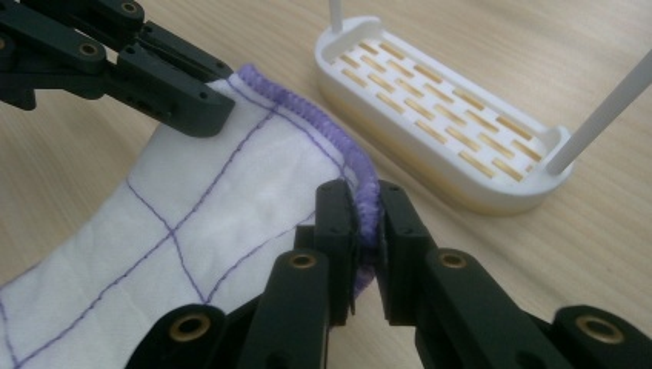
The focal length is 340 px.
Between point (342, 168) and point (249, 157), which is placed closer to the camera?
point (342, 168)

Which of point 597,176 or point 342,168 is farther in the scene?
point 597,176

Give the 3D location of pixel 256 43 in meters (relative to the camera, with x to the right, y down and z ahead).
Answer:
(-0.054, -0.110, 0.261)

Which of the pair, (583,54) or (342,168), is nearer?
(342,168)

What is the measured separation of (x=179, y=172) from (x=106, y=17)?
0.236ft

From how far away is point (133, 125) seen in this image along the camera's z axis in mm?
228

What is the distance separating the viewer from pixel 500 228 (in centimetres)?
17.7

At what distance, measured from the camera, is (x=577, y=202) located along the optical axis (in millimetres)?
181

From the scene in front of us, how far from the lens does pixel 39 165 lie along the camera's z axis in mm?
217

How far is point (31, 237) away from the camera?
192mm

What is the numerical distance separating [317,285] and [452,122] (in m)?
0.167

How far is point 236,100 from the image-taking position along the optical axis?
0.415 ft

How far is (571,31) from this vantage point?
0.246 metres

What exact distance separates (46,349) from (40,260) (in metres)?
0.057

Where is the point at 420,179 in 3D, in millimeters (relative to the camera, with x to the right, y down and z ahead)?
(55, -3, 193)

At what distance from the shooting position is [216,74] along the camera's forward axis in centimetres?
11.5

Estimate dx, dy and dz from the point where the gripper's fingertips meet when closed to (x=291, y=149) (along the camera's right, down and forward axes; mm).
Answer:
(-22, -19, 13)

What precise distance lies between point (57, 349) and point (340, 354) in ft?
0.418

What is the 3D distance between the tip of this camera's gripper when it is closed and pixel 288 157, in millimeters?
32

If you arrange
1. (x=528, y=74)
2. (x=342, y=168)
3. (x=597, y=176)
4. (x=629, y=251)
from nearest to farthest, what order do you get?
(x=342, y=168), (x=629, y=251), (x=597, y=176), (x=528, y=74)

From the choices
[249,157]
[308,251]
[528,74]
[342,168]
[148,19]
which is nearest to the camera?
[308,251]

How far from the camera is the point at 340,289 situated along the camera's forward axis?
7.5 centimetres

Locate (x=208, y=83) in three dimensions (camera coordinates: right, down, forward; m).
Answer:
(-0.040, -0.034, 0.114)

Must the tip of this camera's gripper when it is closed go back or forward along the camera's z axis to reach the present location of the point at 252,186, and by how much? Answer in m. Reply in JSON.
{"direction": "forward", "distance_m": 0.031}

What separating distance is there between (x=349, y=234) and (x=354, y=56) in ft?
0.604

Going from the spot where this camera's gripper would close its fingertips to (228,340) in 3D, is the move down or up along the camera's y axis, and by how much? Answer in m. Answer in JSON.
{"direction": "down", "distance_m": 0.019}
